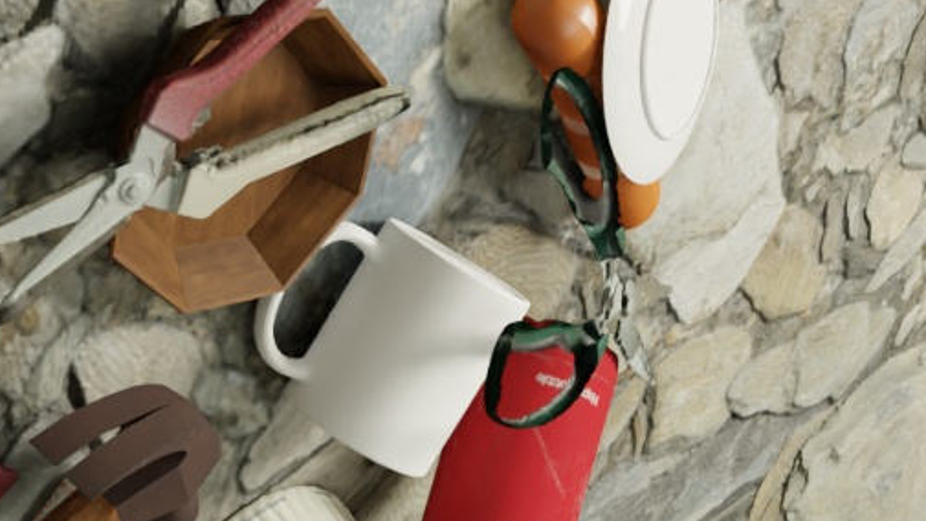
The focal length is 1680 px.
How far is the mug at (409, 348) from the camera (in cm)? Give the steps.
Edges: (259, 299), (460, 421)
Actual size ≈ 10.3 cm
Size in the image = √((460 - 259)² + (421 - 299)²) = 235 px
Depth = focal length · actual size / size in the image = 1680 · 10.3 / 235 = 73.6 cm
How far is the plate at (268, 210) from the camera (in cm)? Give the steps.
Edges: (317, 8), (229, 307)
Actual size ≈ 12.1 cm
Size in the image = √((317 - 229)² + (307 - 8)²) = 312 px
Depth = focal length · actual size / size in the image = 1680 · 12.1 / 312 = 65.2 cm
